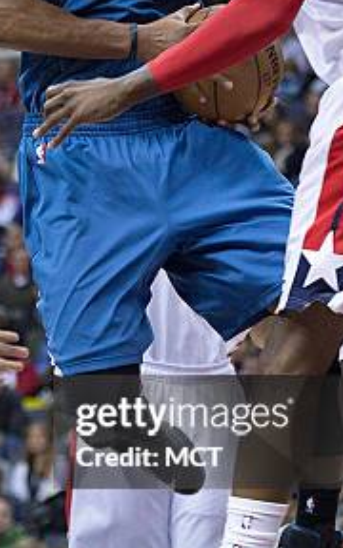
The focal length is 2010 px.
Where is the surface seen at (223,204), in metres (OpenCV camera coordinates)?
(0.14, -0.19, 5.48)

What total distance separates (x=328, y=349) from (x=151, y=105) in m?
0.99

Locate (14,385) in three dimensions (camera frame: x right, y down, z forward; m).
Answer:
(-1.15, 0.81, 14.73)

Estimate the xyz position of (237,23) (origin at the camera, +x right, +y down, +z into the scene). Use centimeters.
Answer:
(15, -58, 466)

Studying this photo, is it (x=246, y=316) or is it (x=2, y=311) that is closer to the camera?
(x=246, y=316)

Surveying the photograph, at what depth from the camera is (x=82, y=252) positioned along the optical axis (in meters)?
5.37

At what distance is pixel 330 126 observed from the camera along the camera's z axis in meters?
4.89

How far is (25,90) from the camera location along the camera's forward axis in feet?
18.6

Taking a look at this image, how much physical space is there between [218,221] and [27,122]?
2.05 feet

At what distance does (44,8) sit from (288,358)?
1.17 meters

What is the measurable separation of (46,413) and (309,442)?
920cm

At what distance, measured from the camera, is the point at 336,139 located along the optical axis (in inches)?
191

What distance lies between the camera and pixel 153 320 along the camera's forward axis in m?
5.89

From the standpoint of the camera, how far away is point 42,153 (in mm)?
5521

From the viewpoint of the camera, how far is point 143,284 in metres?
5.37

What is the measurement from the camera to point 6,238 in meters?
16.8

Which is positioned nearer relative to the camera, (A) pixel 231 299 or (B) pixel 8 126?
(A) pixel 231 299

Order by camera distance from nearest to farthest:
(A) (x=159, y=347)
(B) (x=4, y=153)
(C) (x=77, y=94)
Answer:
(C) (x=77, y=94)
(A) (x=159, y=347)
(B) (x=4, y=153)

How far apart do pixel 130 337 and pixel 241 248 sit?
407mm

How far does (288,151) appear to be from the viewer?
1499cm

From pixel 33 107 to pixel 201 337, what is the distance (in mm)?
847

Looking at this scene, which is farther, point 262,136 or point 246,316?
point 262,136

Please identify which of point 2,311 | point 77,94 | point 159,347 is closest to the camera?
point 77,94
